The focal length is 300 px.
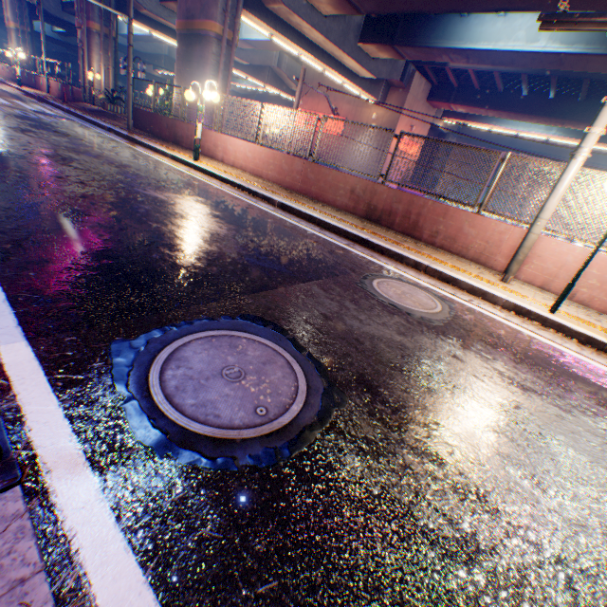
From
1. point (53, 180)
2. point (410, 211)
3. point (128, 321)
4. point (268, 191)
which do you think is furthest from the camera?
point (268, 191)

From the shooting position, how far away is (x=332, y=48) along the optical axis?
18078 mm

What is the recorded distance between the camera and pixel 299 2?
14.9 meters

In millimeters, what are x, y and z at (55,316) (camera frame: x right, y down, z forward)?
(-1752, 90, 2145)

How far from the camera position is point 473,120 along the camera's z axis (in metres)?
29.4

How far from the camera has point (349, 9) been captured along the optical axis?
14.9 meters

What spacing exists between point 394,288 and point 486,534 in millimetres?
3409

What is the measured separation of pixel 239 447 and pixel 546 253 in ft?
23.2

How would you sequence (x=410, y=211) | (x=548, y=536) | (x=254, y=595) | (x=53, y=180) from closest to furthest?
(x=254, y=595), (x=548, y=536), (x=53, y=180), (x=410, y=211)

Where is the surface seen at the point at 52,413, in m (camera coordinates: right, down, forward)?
(-1.25, 0.55, 1.52)

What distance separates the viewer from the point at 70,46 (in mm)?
53625

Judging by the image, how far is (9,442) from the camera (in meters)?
1.31

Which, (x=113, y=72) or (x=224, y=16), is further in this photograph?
(x=113, y=72)

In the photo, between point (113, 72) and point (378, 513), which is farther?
point (113, 72)

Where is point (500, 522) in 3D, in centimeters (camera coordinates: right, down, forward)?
(106, 118, 163)

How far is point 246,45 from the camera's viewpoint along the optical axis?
84.4ft

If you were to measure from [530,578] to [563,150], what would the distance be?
2023 inches

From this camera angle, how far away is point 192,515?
1.29 m

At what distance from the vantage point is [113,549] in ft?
3.68

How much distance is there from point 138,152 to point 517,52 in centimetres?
1743

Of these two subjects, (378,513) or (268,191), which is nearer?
(378,513)

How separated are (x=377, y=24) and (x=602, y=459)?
23.5m

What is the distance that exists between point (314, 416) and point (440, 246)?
6622 mm
